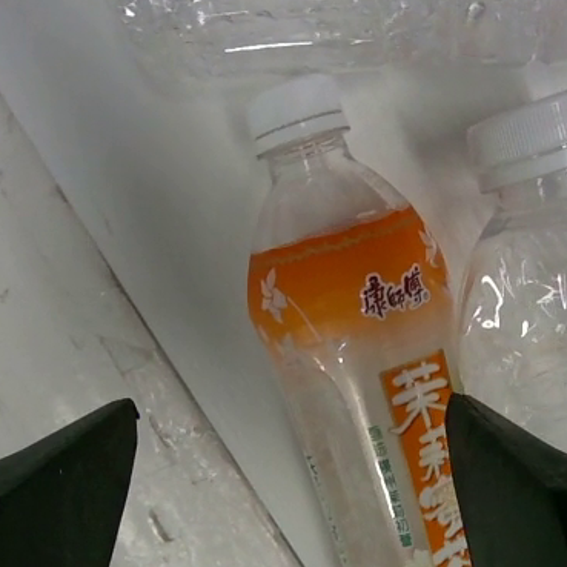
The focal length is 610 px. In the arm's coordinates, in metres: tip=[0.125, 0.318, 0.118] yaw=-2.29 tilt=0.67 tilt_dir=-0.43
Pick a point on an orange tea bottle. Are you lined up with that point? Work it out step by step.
Orange tea bottle: pixel (348, 358)
Going straight down, the gripper lands at: (315, 374)
Offset right in the image ≈ 0.010 m
Offset up in the image ≈ 0.006 m
Image right, in the arm's axes = (cos(yaw), sin(yaw)) = (cos(-2.29), sin(-2.29)) = (-0.659, -0.752)
Image up, in the arm's axes = (-sin(yaw), cos(yaw)) = (0.752, -0.659)
Move = offset right · image right + offset up · image up = 0.010 · (-0.659, -0.752) + 0.006 · (0.752, -0.659) = (-0.002, -0.011) m
Target = tip + move = (0.125, 0.318) + (-0.002, -0.011) = (0.123, 0.307) m
Length of the move = √((-0.002)² + (-0.011)²) = 0.011 m
Lined up (within 0.02 m)? 0.011 < 0.02, so yes
